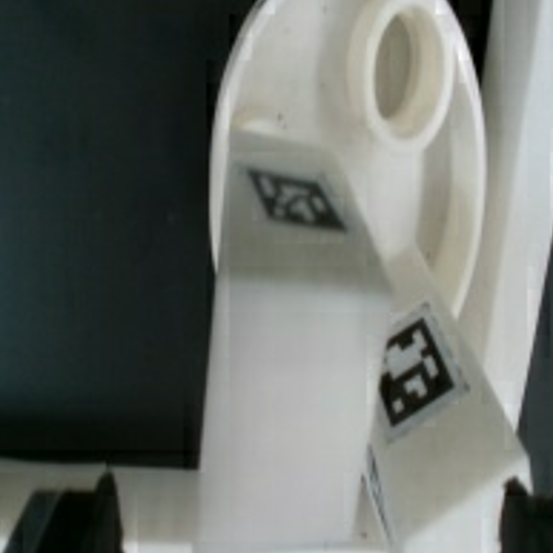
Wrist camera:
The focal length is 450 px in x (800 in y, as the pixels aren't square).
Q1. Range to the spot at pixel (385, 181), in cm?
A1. roughly 18.8 cm

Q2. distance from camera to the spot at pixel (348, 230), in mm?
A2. roughly 105 mm

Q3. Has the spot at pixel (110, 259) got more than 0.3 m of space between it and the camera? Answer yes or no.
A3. no

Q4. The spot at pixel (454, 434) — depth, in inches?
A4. roughly 5.1 in

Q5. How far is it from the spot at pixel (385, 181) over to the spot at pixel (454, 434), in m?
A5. roughly 0.076 m

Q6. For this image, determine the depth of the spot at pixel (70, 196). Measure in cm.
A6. roughly 18.1 cm

